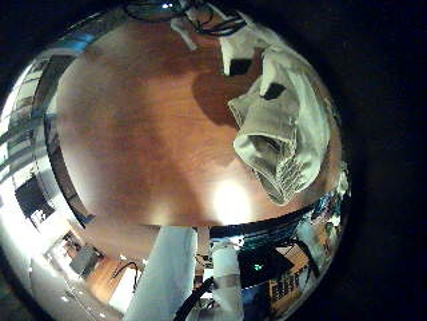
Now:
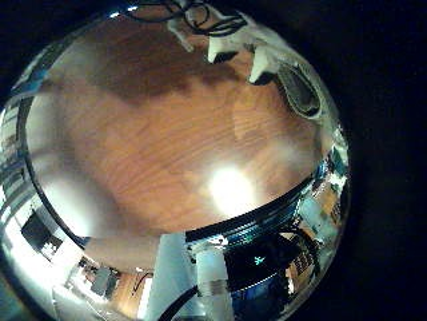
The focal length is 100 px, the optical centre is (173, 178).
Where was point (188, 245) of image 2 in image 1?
[212, 241]
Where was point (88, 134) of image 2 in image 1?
[195, 116]
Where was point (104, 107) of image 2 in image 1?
[224, 104]
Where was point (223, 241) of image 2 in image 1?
[241, 242]
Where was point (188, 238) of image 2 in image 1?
[213, 235]
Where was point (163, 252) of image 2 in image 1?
[161, 245]
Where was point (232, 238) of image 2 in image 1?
[246, 241]
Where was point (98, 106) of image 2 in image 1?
[217, 98]
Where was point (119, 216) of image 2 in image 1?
[181, 202]
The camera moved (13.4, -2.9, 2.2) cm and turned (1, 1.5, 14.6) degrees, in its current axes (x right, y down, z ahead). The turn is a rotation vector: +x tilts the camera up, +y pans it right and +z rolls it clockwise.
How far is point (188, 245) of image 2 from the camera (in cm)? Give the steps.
In image 1: (212, 241)
Lens distortion: too large to triangulate
Estimated depth ≈ 28.2 cm
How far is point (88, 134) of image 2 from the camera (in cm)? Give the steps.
In image 1: (195, 116)
Lens distortion: too large to triangulate
Estimated depth ≈ 11.4 cm
